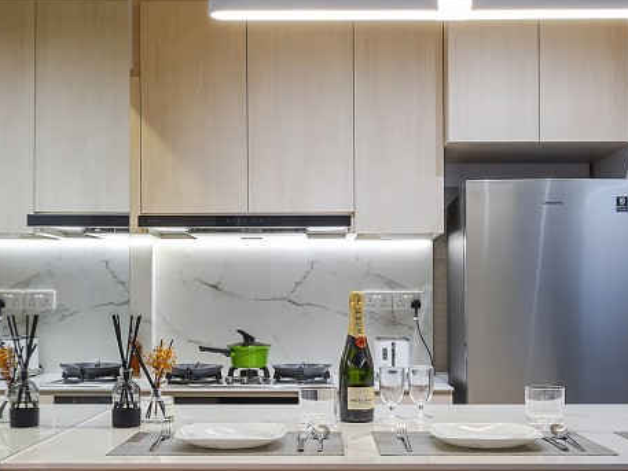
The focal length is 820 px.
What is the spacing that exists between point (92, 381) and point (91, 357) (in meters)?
0.09

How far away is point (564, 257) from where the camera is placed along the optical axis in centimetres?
350

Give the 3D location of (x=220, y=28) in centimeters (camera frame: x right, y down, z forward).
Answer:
(-42, -94, 388)

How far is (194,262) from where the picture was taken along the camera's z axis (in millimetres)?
4223

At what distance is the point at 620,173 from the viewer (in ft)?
12.6

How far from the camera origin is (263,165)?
3808 mm

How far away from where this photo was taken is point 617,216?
11.6 ft

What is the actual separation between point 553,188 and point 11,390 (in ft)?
8.09

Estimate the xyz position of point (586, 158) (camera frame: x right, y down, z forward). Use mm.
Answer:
(1372, -382, 4139)

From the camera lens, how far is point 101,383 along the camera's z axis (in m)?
2.25

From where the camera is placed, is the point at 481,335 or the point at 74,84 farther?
the point at 481,335

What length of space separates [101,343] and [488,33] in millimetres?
2288

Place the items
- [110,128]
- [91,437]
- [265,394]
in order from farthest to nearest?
[265,394] > [110,128] > [91,437]

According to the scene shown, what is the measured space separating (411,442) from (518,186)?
1.94m

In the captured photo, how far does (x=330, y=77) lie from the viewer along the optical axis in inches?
151

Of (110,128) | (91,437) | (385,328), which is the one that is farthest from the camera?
(385,328)

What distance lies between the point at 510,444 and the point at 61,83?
1414 millimetres

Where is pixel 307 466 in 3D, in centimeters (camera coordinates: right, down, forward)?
(-1, 46, 161)

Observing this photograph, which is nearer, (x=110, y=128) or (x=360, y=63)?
(x=110, y=128)

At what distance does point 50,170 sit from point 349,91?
6.52 ft

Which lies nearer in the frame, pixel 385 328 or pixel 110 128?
pixel 110 128

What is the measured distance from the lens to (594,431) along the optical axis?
1980mm

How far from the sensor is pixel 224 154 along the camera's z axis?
3816 millimetres
